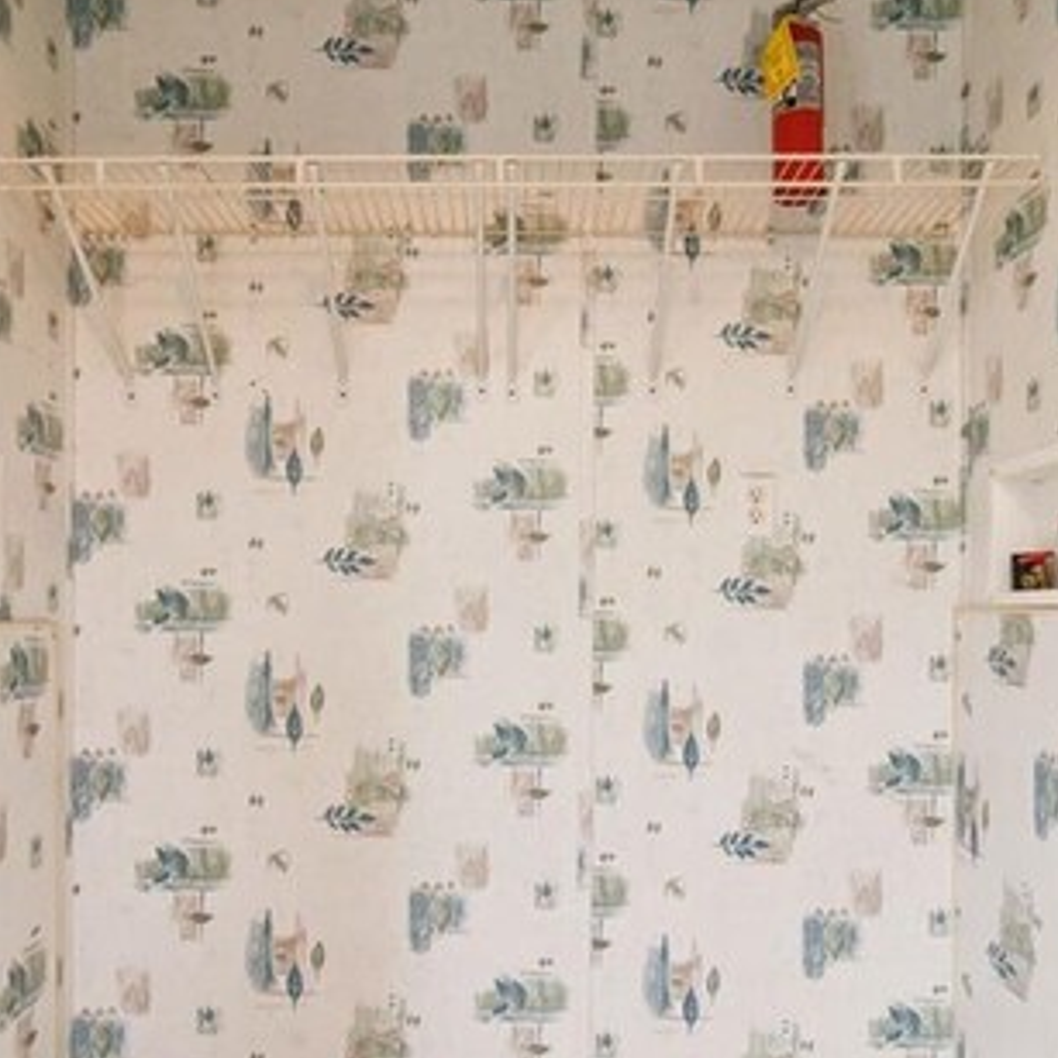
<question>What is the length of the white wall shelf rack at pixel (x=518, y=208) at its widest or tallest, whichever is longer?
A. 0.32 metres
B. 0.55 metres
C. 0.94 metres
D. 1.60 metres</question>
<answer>D</answer>
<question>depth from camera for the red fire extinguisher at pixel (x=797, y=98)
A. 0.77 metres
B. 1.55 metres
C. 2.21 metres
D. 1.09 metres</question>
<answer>C</answer>
